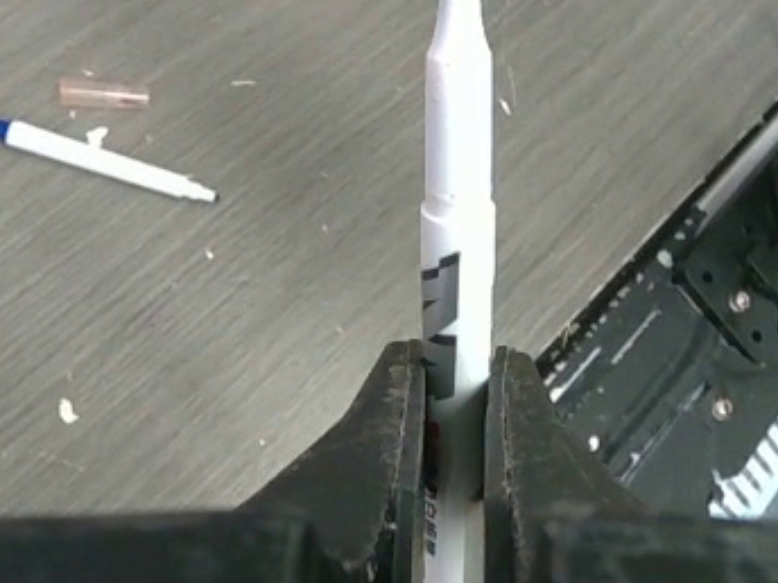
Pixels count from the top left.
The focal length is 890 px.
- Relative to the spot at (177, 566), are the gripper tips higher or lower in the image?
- The gripper tips are higher in the image.
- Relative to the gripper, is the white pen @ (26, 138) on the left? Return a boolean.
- True
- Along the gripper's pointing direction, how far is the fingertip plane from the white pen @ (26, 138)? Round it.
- Estimated 7 inches.
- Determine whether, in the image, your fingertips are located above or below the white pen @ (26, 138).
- The fingertips appear below the white pen @ (26, 138) in the image.
